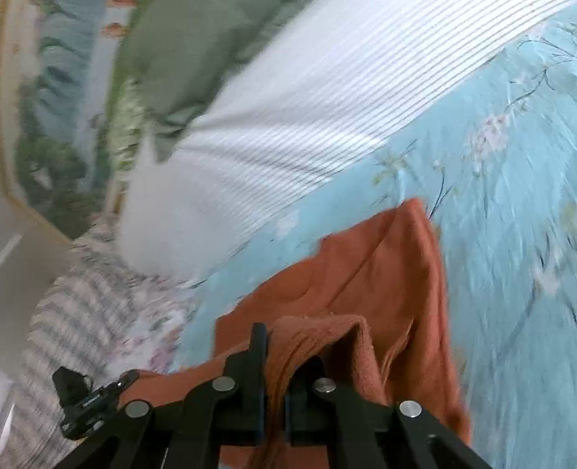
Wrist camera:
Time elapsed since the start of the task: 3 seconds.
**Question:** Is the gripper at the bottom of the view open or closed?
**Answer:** Closed, or nearly so

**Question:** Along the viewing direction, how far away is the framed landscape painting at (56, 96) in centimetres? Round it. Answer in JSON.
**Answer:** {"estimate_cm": 69}

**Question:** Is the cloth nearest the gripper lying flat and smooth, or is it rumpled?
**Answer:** Rumpled

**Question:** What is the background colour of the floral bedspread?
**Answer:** The background of the floral bedspread is light blue.

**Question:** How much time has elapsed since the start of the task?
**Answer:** 3 seconds

